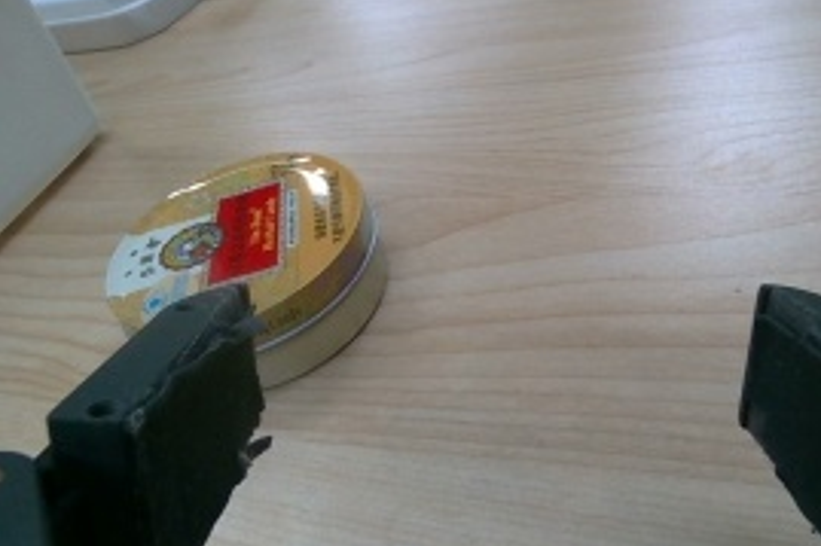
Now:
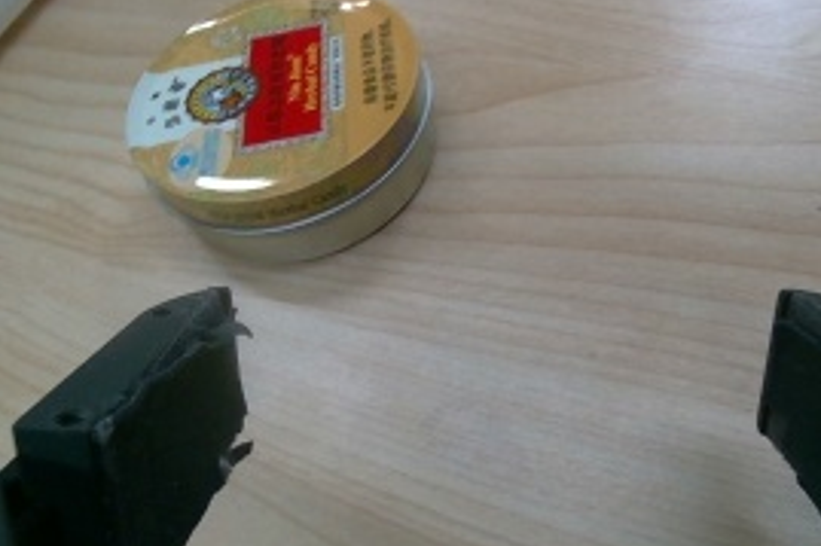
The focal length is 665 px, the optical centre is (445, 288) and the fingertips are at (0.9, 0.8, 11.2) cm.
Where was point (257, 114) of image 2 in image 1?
[222, 257]
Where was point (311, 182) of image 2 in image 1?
[267, 307]
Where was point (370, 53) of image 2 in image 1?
[321, 199]
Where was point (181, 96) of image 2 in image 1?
[156, 250]
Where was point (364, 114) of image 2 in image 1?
[315, 247]
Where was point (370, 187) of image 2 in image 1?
[324, 310]
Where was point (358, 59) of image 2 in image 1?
[310, 205]
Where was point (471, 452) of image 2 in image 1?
out of view
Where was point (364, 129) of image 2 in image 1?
[315, 259]
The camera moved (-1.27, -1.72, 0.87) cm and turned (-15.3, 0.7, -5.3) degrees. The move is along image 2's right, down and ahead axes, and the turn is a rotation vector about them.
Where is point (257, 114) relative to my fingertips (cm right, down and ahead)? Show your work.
Same point in image 1: (222, 257)
Lens distortion: small
With the camera's turn undone = (222, 257) rotated by (15.3, -0.7, 5.3) degrees = (213, 49)
Parallax in y = 49 - 114 = -65 px
Pixels from centre = 49 - 288 = -239 px
Depth = (focal length * move down - pixels from centre * move ahead) / parallax = (665 * (-1.72) - (-239) * 0.87) / (-65) = (-1143.8 - (-207.93)) / (-65) = -935.87 / (-65) = 14.4 cm
Right of the camera = (x - centre x) * depth / focal length = (257 - 445) * 14.4 / 665 = -4.1 cm
Down from the camera = (y - centre y) * depth / focal length = (114 - 288) * 14.4 / 665 = -3.8 cm
Offset = (right, down, depth) - fingertips = (-4.1, -3.8, 14.4) - (0.9, 0.8, 11.2) = (-5.0, -4.6, 3.2) cm
If I closed now, would that point be between the fingertips? no
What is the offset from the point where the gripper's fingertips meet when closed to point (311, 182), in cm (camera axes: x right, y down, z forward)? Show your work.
Same point in image 1: (267, 307)
Lens distortion: small
With the camera's turn undone = (267, 307) rotated by (15.3, -0.7, 5.3) degrees = (260, 109)
Parallax in y = 109 - 182 = -73 px
Pixels from centre = 109 - 288 = -179 px
Depth = (focal length * move down - pixels from centre * move ahead) / parallax = (665 * (-1.72) - (-179) * 0.87) / (-73) = (-1143.8 - (-155.73)) / (-73) = -988.07 / (-73) = 13.5 cm
Right of the camera = (x - centre x) * depth / focal length = (311 - 445) * 13.5 / 665 = -2.7 cm
Down from the camera = (y - centre y) * depth / focal length = (182 - 288) * 13.5 / 665 = -2.2 cm
Offset = (right, down, depth) - fingertips = (-2.7, -2.2, 13.5) - (0.9, 0.8, 11.2) = (-3.6, -3.0, 2.3) cm
If I closed now, would that point be between the fingertips? no
